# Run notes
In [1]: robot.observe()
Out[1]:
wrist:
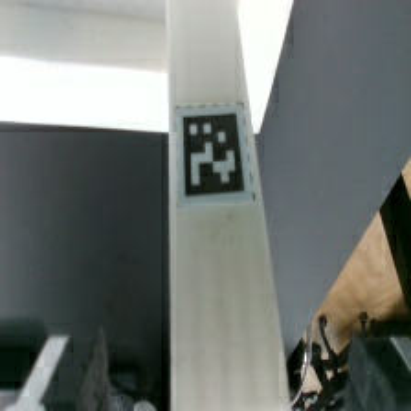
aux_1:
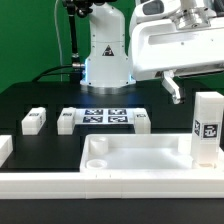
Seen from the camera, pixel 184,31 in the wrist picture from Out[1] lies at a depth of twelve centimetres.
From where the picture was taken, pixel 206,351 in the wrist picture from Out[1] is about eight centimetres away.
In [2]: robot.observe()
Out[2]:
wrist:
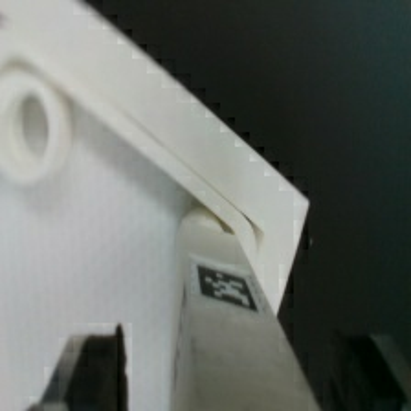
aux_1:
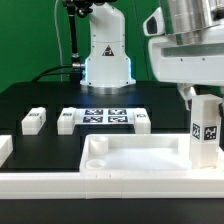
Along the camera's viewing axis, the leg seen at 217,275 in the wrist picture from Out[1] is nine centimetres out.
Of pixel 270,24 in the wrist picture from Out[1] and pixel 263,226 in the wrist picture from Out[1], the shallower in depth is pixel 263,226 in the wrist picture from Out[1].
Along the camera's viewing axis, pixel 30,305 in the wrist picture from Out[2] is eighteen centimetres out.
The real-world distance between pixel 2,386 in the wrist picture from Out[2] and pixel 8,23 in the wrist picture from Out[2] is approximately twelve centimetres.
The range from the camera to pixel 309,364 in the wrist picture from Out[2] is twenty-one centimetres.
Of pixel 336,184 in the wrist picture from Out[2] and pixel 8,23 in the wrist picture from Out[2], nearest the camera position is pixel 8,23 in the wrist picture from Out[2].
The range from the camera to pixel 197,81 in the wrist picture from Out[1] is eleven centimetres.
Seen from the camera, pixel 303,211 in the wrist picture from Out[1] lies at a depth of twenty-nine centimetres.
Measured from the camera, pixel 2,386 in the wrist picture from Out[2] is eighteen centimetres away.
